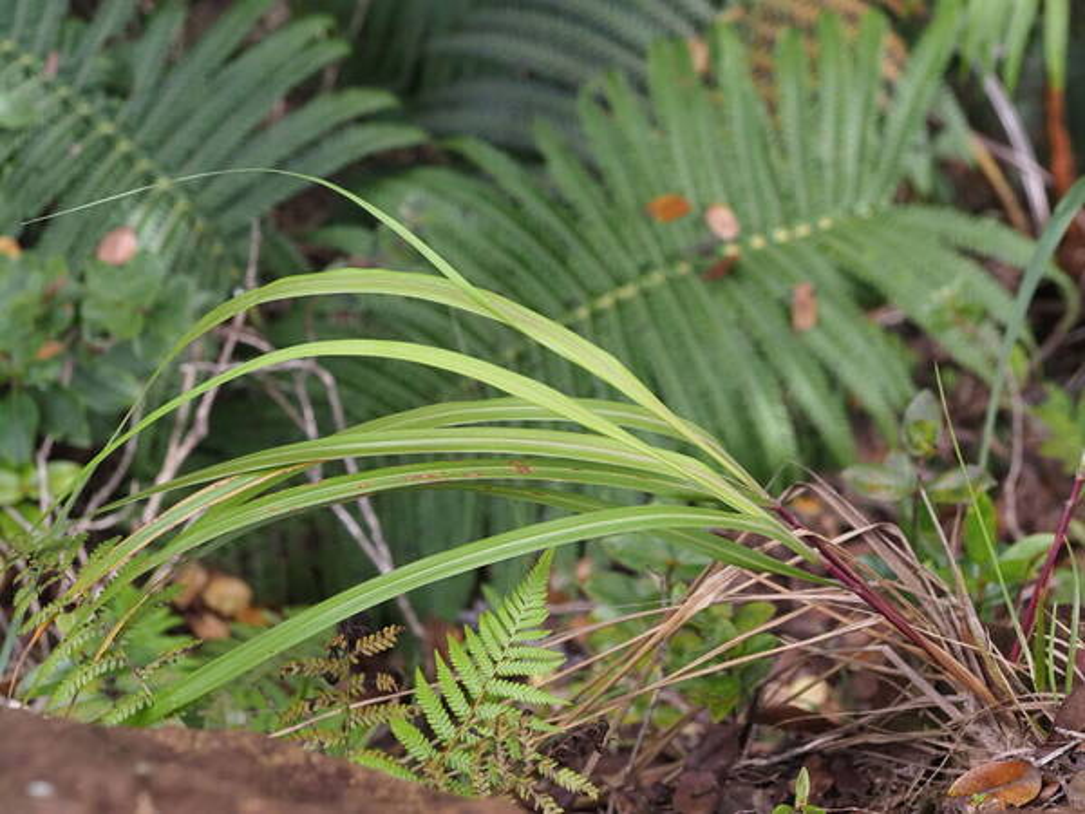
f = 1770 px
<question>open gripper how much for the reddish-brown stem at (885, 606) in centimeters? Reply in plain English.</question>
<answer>I'd say 0.7 cm.</answer>
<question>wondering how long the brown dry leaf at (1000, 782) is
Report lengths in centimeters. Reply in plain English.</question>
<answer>around 4.1 cm</answer>
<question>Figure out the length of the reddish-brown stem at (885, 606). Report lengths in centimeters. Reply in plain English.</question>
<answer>Maybe 13.7 cm.</answer>
